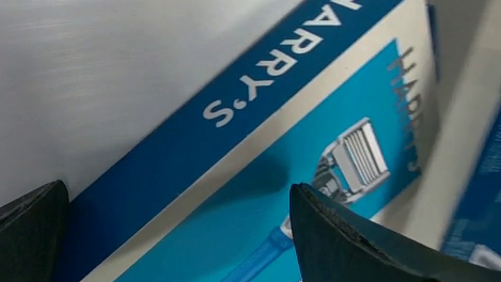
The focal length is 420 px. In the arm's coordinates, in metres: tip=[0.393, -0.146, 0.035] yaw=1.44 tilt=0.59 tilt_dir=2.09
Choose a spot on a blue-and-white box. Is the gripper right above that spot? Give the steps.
Blue-and-white box: pixel (177, 265)
Going straight down, the gripper lands at: (179, 189)
Error right in the image ≈ -0.007 m
Error up in the image ≈ -0.024 m
Image right, in the arm's axes = (cos(yaw), sin(yaw)) = (cos(1.44), sin(1.44)) = (0.130, 0.991)
Image up, in the arm's axes = (-sin(yaw), cos(yaw)) = (-0.991, 0.130)
Move = error right * image right + error up * image up = -0.007 * (0.130, 0.991) + (-0.024) * (-0.991, 0.130) = (0.023, -0.010) m
Target = tip + move = (0.393, -0.146) + (0.023, -0.010) = (0.416, -0.156) m
Distance to move = sqrt(0.023^2 + (-0.010)^2) = 0.025 m
Lined up (within 0.02 m)? 0.025 >= 0.02, so no
